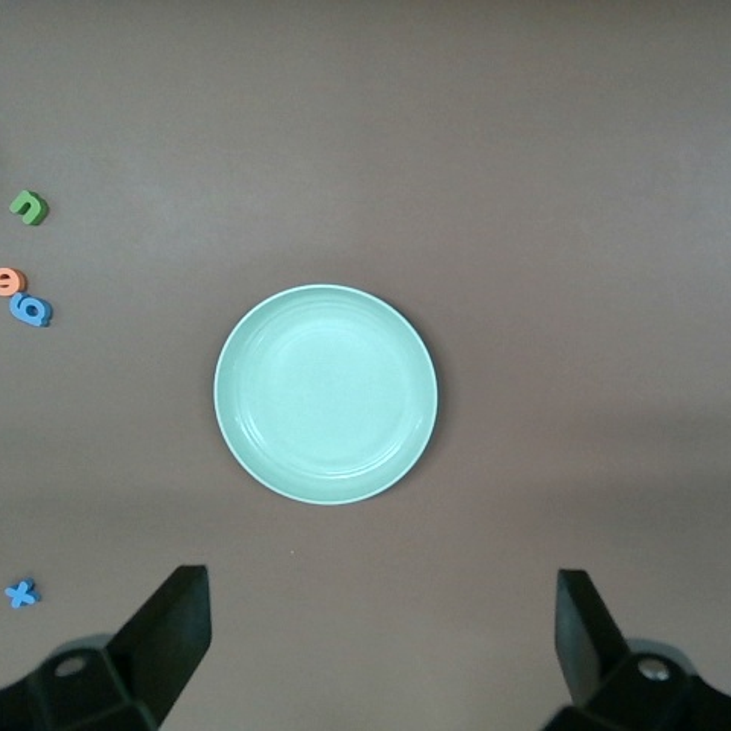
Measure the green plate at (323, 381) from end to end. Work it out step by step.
Physical span ≈ 19.8 cm
Edges: (215, 394), (436, 394)
Apparent span = 436 - 215 = 221 px
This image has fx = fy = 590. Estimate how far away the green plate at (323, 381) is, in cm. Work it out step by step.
Distance from the camera = focal length * physical span / apparent span = 590 * 19.8 / 221 = 52.9 cm
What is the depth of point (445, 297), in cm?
53.3
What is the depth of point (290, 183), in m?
0.523
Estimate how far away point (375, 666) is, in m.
0.581
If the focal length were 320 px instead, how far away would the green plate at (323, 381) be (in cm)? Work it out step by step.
Distance from the camera = focal length * physical span / apparent span = 320 * 19.8 / 221 = 28.7 cm
